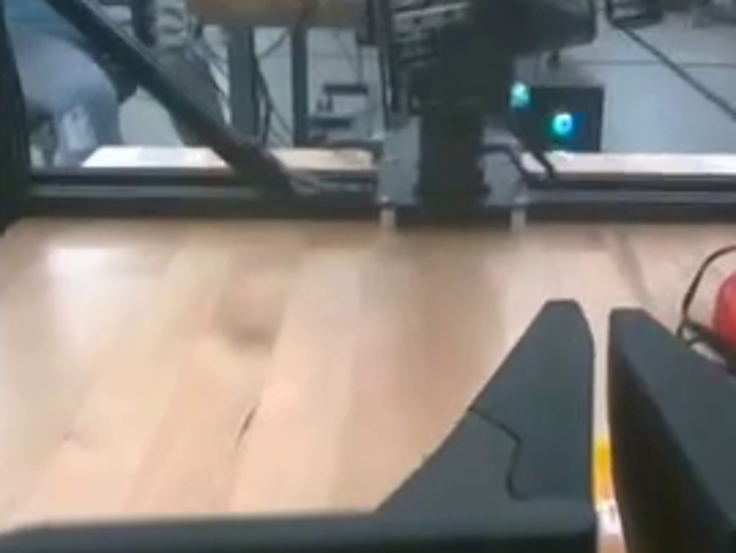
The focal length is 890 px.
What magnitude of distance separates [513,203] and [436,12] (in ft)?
0.828

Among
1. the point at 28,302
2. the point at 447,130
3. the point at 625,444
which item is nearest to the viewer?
the point at 625,444

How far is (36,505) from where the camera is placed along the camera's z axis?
1.477 feet

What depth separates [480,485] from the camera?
6.4 centimetres

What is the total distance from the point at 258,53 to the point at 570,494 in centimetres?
215.3

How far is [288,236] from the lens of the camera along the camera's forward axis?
743mm

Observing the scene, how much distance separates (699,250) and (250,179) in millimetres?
378

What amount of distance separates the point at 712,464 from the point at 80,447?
1.515 feet

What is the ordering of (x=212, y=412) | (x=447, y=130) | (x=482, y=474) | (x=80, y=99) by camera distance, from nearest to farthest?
(x=482, y=474)
(x=212, y=412)
(x=447, y=130)
(x=80, y=99)

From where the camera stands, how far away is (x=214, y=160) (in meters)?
0.846

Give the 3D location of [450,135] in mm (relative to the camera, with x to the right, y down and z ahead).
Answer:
(69, -115, 722)

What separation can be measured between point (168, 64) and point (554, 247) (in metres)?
0.344

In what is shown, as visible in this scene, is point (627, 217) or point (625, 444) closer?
point (625, 444)

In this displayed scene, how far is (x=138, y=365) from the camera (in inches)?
22.18

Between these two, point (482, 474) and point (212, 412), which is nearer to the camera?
point (482, 474)

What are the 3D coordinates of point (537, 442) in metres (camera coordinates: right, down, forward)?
(0.013, 0.013, 0.069)

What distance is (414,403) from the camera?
1.684 feet

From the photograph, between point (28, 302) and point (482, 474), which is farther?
point (28, 302)

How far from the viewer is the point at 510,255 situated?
2.292 ft

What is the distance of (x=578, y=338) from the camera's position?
0.091 metres

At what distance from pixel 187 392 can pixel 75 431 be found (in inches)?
2.41

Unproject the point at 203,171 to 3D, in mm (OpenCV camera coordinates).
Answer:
(-140, -94, 816)

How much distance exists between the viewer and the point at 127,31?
0.727m
